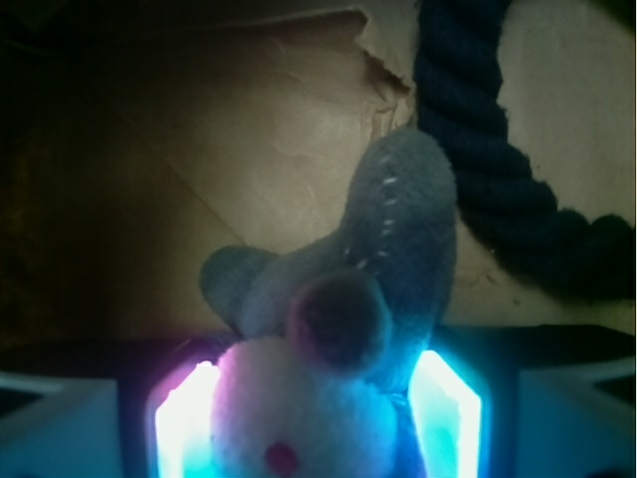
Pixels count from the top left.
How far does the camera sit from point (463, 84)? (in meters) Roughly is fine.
I'd say 0.06 m.

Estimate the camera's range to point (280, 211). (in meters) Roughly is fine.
That's 0.08 m.

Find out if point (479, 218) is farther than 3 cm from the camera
yep

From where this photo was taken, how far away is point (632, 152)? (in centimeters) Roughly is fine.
The depth is 7 cm.

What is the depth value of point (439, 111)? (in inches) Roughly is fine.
Roughly 3 in from the viewpoint.

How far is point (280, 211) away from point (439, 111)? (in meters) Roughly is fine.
approx 0.04 m

